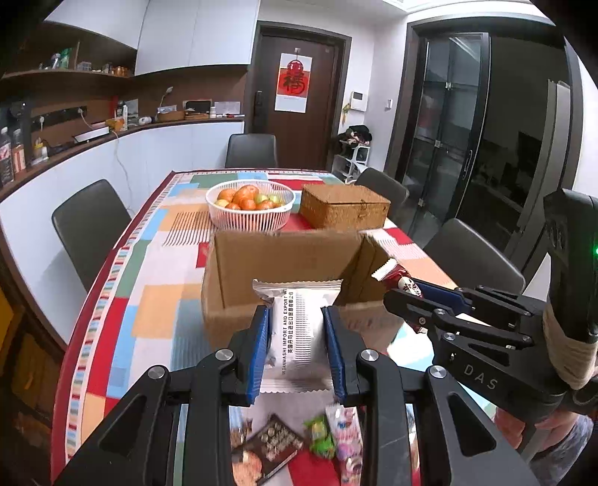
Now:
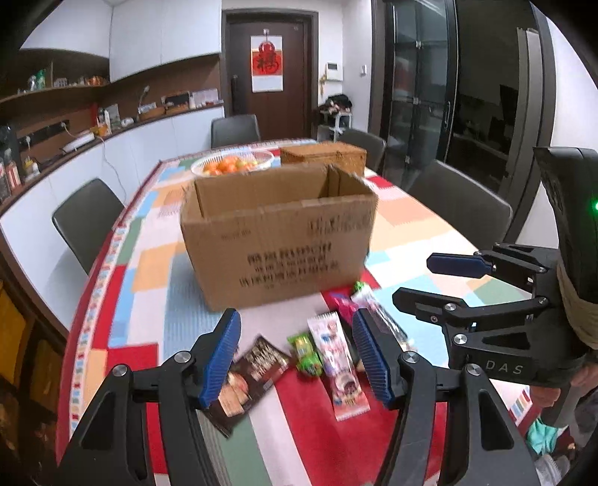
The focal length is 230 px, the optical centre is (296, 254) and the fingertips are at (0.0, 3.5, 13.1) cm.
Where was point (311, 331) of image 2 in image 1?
[327, 417]
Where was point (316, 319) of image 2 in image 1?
[334, 406]
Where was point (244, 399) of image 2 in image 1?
[258, 476]
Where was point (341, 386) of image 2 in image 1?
[350, 468]
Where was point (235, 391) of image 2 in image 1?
[249, 469]
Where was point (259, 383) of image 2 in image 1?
[272, 463]
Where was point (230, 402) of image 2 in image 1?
[243, 477]
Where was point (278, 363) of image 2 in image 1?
[292, 446]
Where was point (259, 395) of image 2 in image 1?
[272, 473]
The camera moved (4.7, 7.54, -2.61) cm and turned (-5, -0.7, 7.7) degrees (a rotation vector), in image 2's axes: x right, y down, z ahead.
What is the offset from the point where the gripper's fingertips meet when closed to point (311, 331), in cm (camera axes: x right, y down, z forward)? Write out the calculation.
Match in image 1: (327, 417)
Lens distortion: too large to triangulate
Estimated depth ≈ 26.4 cm
Right of the camera ≈ 1.8 cm
Down from the camera ≈ 9.2 cm
From the fingertips = (right, down, depth) − fingertips = (1.8, 9.2, 26.4) − (0.0, 3.5, 13.1) = (1.8, 5.7, 13.3) cm
Would the fingertips close on that exact spot? no
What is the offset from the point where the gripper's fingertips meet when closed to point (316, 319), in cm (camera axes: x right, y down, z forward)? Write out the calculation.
Match in image 1: (334, 406)
Lens distortion: too large to triangulate
Estimated depth ≈ 27.3 cm
Right of the camera ≈ 2.5 cm
Down from the camera ≈ 8.0 cm
From the fingertips = (right, down, depth) − fingertips = (2.5, 8.0, 27.3) − (0.0, 3.5, 13.1) = (2.5, 4.5, 14.2) cm
Would the fingertips close on that exact spot? no
